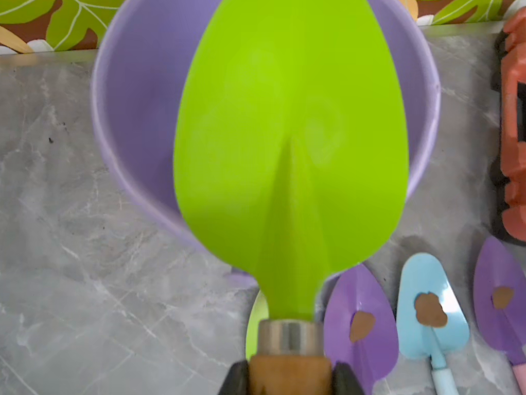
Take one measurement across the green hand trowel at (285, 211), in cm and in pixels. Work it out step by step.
Physical size ~ 6.4 cm
Opposite edges: (182, 214), (402, 209)
Size in the image = sqrt((402 - 182)**2 + (214 - 209)**2) = 220 px
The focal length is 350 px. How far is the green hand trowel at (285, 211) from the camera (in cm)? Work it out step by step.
Depth = focal length * physical size / size in the image = 350 * 6.4 / 220 = 10.2 cm
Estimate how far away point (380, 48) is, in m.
0.102
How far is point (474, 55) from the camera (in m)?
0.454
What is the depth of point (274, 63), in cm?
10.0
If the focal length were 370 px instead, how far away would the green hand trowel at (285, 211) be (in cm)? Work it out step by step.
Depth = focal length * physical size / size in the image = 370 * 6.4 / 220 = 10.8 cm
